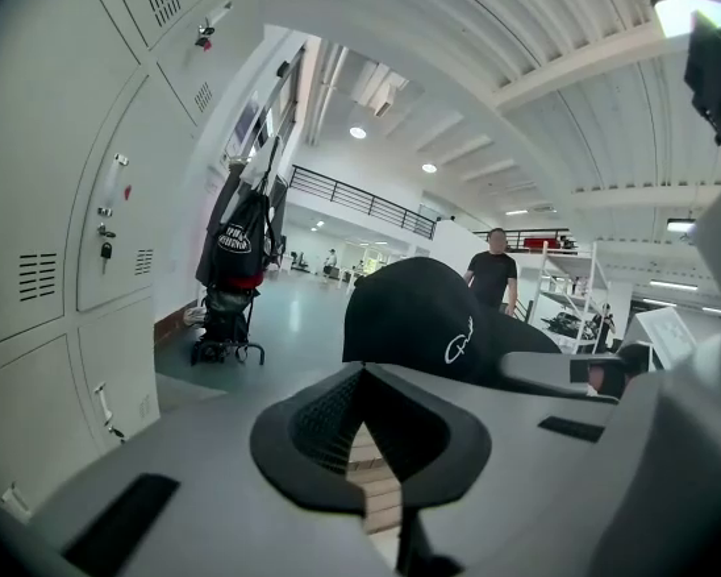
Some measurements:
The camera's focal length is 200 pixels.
Question: Depth to the spot at x=334, y=202, please. Use meters.
Answer: I'd estimate 6.31 m.

Question: Depth to the spot at x=340, y=233, please. Use meters.
Answer: I'd estimate 7.05 m.

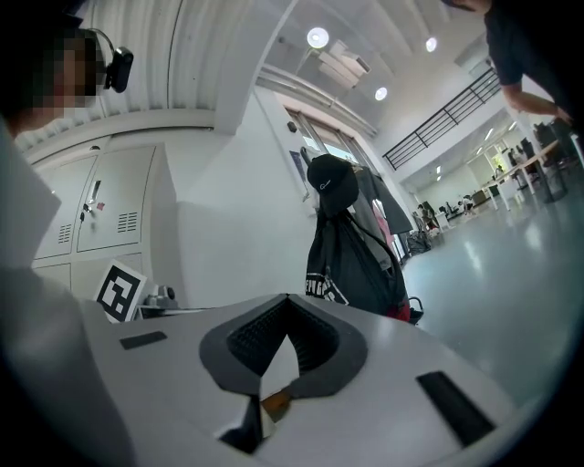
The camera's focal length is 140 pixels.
Question: Depth to the spot at x=182, y=202, please. Use meters.
Answer: I'd estimate 0.77 m.

Question: Depth to the spot at x=336, y=107, please. Use meters.
Answer: I'd estimate 3.25 m.

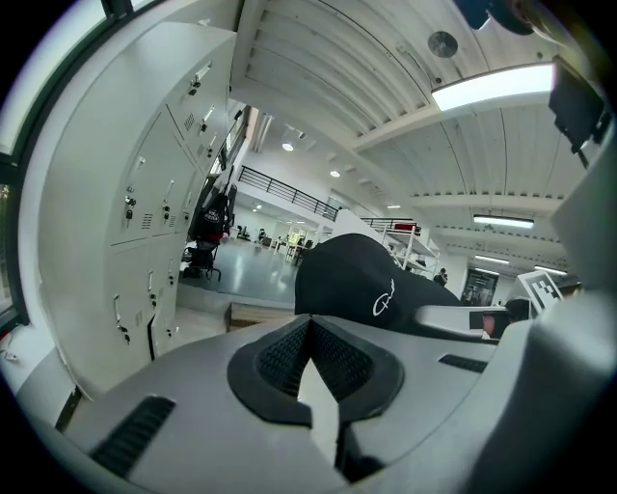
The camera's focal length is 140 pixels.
Question: Depth to the spot at x=267, y=143, please. Use meters.
Answer: I'd estimate 6.19 m.

Question: Depth to the spot at x=356, y=121, please. Use meters.
Answer: I'd estimate 1.54 m.

